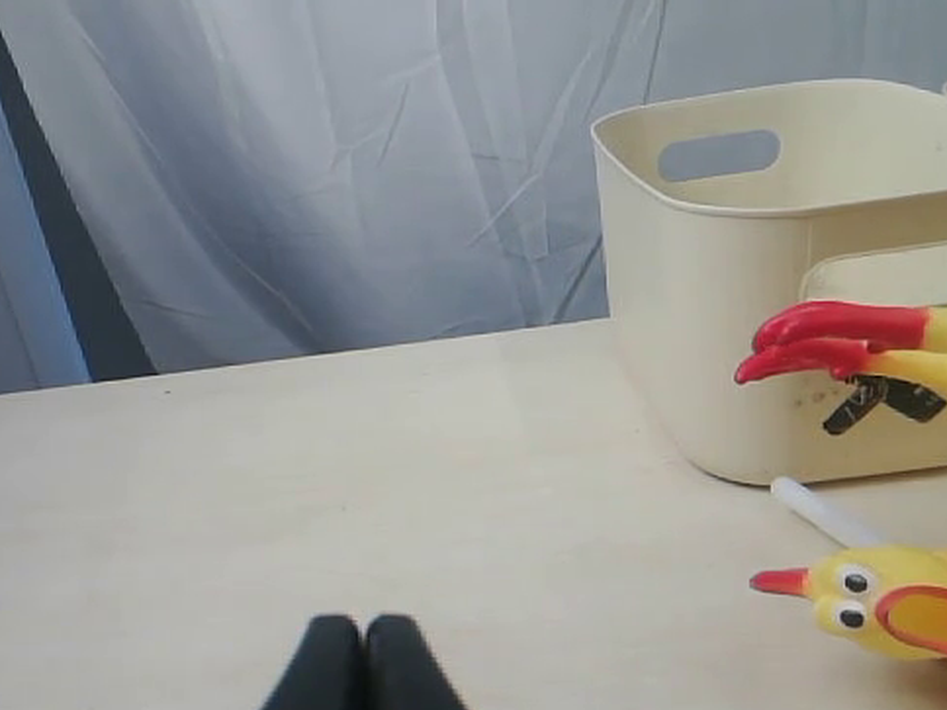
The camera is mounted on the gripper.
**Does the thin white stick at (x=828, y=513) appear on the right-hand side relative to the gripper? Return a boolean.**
true

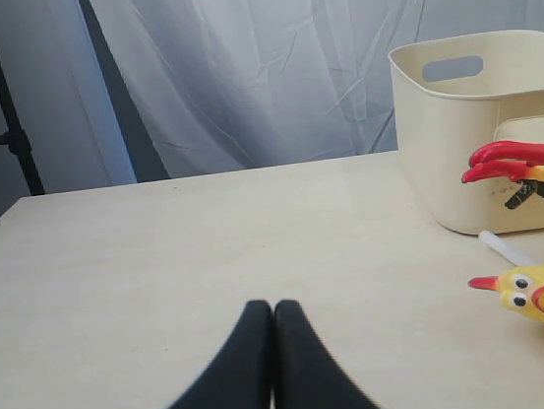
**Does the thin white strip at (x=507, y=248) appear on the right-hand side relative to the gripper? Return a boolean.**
true

